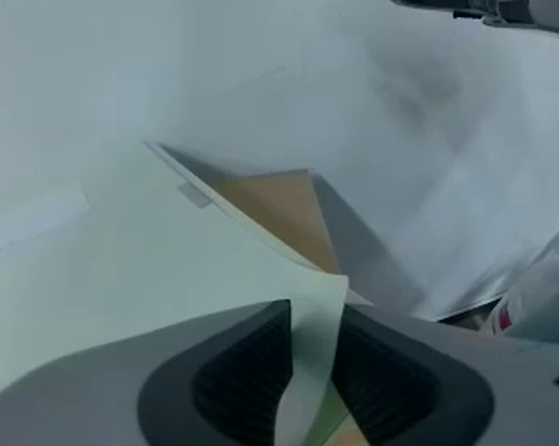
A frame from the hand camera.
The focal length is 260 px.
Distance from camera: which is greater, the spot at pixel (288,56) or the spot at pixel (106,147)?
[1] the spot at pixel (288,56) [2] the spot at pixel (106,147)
2
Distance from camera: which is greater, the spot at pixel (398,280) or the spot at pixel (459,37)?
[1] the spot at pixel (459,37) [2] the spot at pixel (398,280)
2
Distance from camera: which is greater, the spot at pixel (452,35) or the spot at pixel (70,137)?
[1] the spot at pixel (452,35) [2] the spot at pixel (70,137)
2
